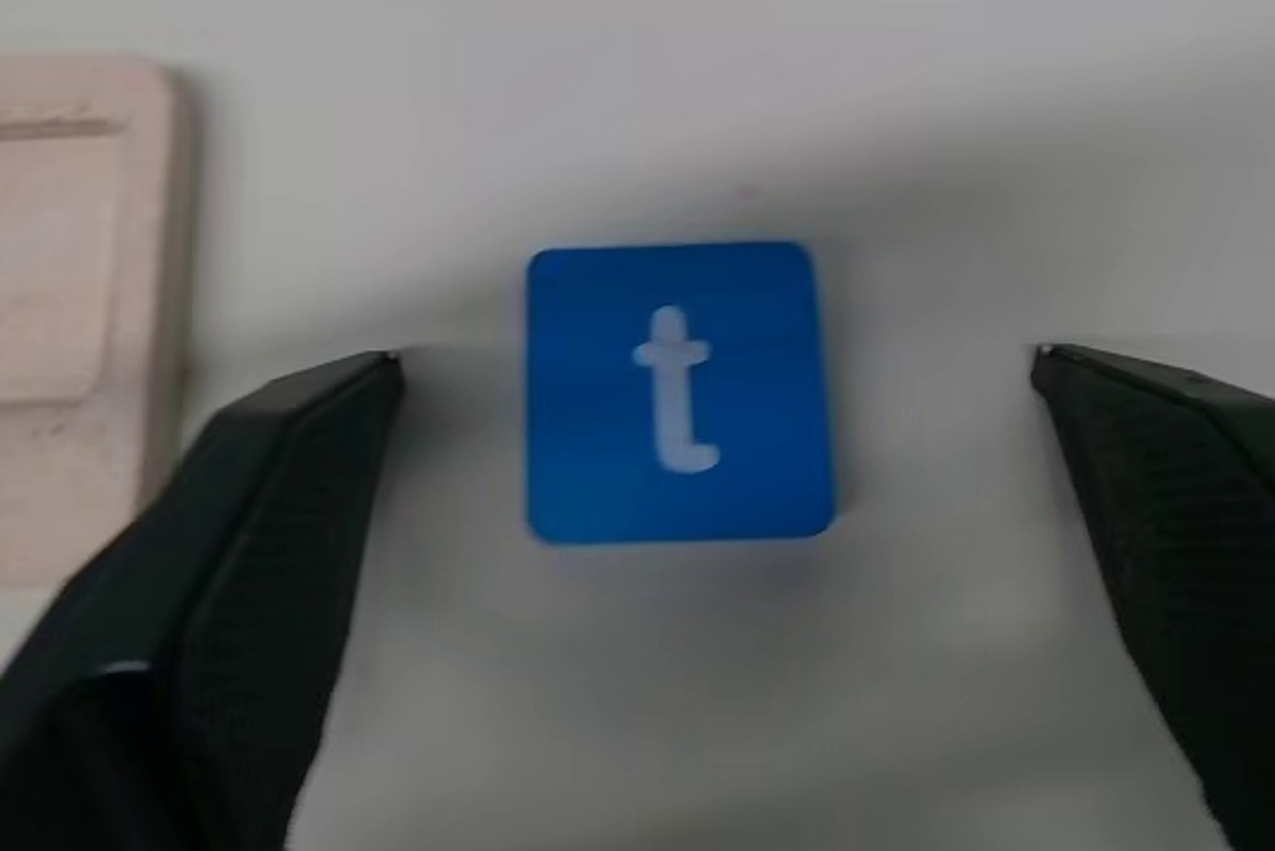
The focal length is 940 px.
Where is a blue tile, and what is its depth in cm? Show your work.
Position in the image: (676, 394)
Edges: (528, 397), (824, 388)
Span in pixels = sqrt((824 - 528)**2 + (397 - 388)**2) = 296 px
Real span ~ 3.0 cm
Depth = focal length * real span / span in pixels = 940 * 3.0 / 296 = 9.5 cm
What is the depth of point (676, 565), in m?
0.099
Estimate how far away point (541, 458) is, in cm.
9.2
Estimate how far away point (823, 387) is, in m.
0.095
